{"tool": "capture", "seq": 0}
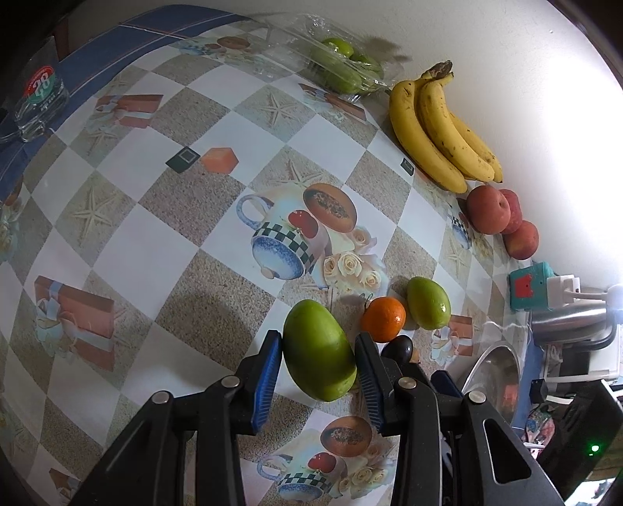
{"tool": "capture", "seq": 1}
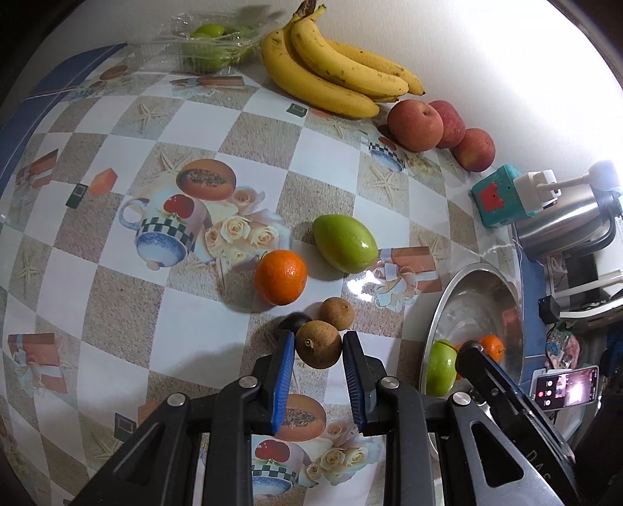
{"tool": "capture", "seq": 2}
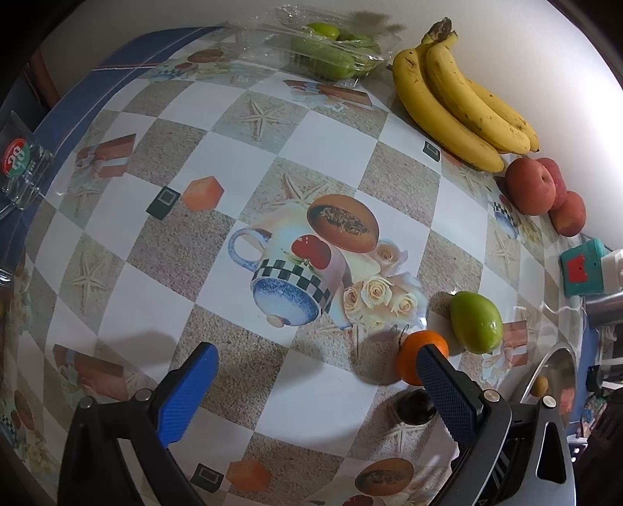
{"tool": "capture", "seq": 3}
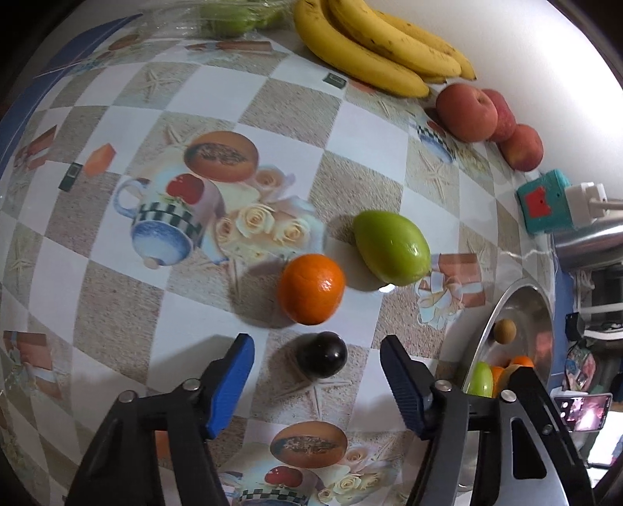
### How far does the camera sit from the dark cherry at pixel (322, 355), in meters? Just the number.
0.116

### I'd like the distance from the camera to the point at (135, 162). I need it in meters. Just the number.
0.118

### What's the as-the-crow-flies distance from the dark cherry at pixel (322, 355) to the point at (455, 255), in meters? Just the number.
0.144

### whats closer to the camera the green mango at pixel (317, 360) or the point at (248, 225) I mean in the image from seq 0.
green mango at pixel (317, 360)

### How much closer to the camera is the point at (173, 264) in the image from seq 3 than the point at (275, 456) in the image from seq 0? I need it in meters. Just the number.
0.023

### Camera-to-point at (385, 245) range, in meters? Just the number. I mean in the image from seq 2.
0.167

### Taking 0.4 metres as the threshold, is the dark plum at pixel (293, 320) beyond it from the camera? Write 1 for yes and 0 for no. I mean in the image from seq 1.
0

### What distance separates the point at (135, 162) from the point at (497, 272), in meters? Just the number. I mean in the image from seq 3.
0.333

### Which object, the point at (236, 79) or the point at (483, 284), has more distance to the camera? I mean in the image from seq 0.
point at (483, 284)

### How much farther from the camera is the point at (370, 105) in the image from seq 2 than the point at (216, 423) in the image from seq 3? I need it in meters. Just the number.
0.139

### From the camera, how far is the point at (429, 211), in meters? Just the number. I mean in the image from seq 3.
0.174

